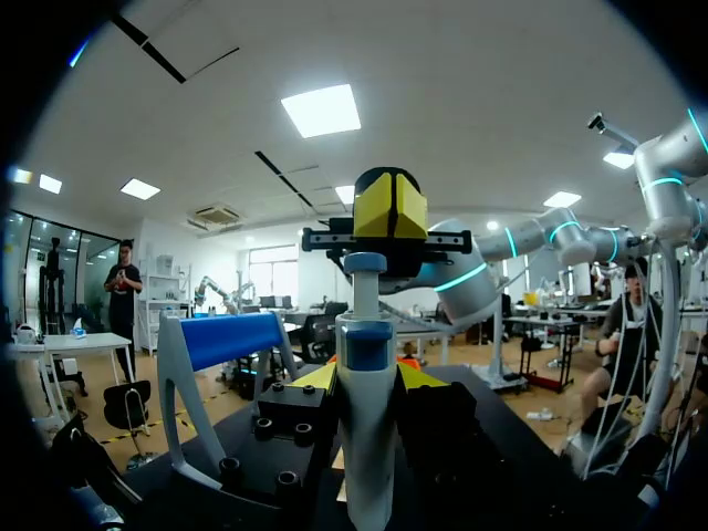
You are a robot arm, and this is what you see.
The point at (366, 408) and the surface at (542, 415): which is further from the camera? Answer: the surface at (542, 415)
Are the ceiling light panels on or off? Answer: The ceiling light panels are on.
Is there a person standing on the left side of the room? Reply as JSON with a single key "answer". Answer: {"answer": "yes"}
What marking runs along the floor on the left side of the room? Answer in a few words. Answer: Yellow and black striped tape
